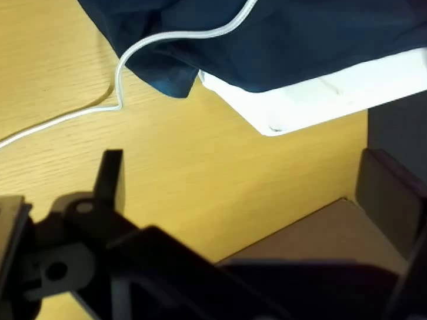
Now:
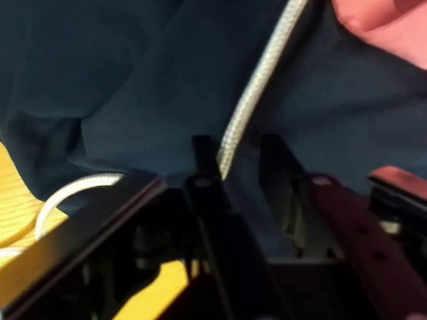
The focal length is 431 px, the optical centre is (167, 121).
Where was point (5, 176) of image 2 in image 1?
[97, 53]
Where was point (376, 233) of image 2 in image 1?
on the gripper
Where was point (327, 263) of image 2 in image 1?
on the gripper
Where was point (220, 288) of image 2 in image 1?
on the gripper
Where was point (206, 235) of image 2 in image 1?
on the gripper
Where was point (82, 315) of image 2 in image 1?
on the gripper
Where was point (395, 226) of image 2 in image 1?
on the gripper
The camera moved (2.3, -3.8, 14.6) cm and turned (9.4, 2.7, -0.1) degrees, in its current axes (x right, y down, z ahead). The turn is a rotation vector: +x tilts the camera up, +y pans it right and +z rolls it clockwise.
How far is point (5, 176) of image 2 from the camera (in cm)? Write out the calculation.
Match in image 1: (97, 53)
Lens distortion: small
Corrected for the turn = (97, 53) rotated by (-9.4, -2.7, 0.1) degrees = (77, 124)
Disparity in x = 77 - 5 = 72 px
Pixels from centre = 77 - 167 = -90 px
Depth = (focal length * move right - pixels from centre * move ahead) / disparity = (431 * 2.3 - (-90) * 14.6) / 72 = (991.3 - (-1314)) / 72 = 2305.3 / 72 = 32.0 cm
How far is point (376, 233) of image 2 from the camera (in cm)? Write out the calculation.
Match in image 1: it moves with the camera, so can't triangulate
Depth: about 9.6 cm
